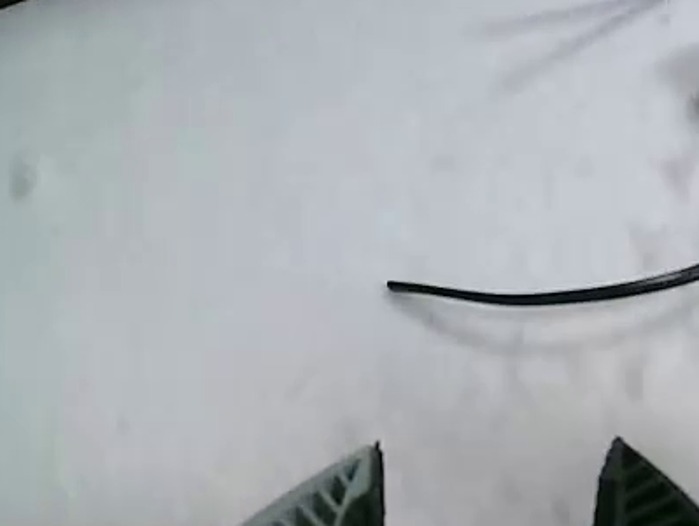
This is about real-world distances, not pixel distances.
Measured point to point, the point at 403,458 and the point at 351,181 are 3.7 inches apart.
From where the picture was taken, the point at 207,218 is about 10.8 inches away.
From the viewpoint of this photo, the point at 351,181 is 10.5 inches away.
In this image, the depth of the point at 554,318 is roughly 9.1 inches.
